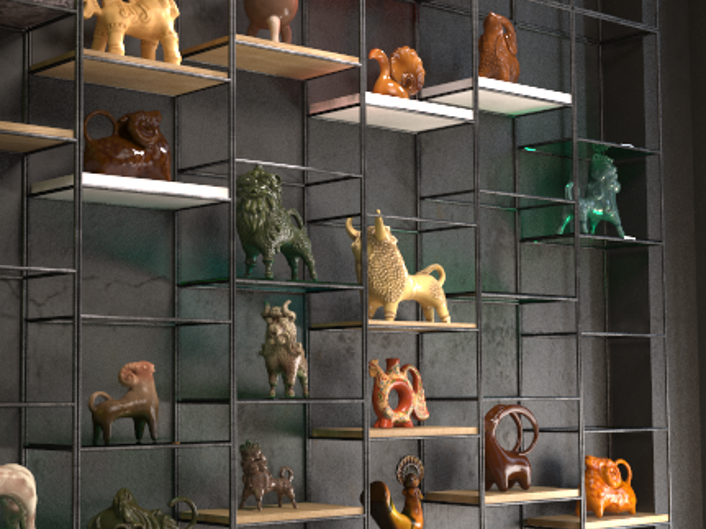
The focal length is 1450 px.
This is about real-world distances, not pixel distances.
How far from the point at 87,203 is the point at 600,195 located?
2069 millimetres

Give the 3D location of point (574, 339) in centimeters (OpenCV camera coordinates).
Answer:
(81, 28, 539)

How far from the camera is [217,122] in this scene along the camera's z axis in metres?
4.33

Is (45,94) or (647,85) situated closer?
(45,94)

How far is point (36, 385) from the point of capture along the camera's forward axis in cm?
386

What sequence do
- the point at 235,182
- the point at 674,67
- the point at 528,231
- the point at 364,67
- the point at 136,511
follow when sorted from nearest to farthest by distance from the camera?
the point at 136,511 → the point at 235,182 → the point at 364,67 → the point at 528,231 → the point at 674,67

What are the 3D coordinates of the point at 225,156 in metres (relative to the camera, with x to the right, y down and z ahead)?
(-0.39, -0.33, 4.35)

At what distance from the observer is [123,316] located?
3.74 meters

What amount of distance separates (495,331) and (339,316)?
74 centimetres

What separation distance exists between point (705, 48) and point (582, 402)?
1.57 m

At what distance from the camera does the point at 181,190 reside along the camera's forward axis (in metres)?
3.90

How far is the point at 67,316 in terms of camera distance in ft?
12.1

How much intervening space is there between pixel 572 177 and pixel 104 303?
83.8 inches

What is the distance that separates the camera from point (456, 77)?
5.06 meters

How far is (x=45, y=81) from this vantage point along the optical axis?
155 inches

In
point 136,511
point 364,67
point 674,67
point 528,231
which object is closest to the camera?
point 136,511

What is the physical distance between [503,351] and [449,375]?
0.29 metres

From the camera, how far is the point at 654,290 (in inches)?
214

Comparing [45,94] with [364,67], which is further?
[364,67]

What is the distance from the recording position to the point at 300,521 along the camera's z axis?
4.09m

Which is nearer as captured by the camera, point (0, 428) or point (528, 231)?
point (0, 428)

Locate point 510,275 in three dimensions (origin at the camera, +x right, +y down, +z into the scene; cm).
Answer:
(56, 4, 518)

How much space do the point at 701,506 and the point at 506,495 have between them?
1198 mm
